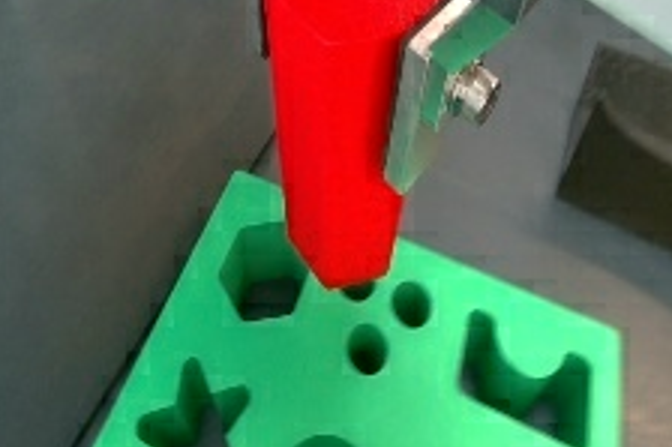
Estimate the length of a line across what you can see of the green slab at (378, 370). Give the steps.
Physical size ≈ 24.8 cm
Edges: (133, 370), (619, 370)
Apparent size = 619 - 133 = 486 px
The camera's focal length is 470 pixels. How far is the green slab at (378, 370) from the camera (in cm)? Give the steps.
Distance = focal length × physical size / apparent size = 470 × 24.8 / 486 = 24.0 cm
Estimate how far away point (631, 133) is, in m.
0.295
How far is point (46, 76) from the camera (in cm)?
27.7
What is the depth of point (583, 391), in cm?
23.8
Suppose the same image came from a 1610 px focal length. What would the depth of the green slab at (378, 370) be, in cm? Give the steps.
Distance = focal length × physical size / apparent size = 1610 × 24.8 / 486 = 82.2 cm
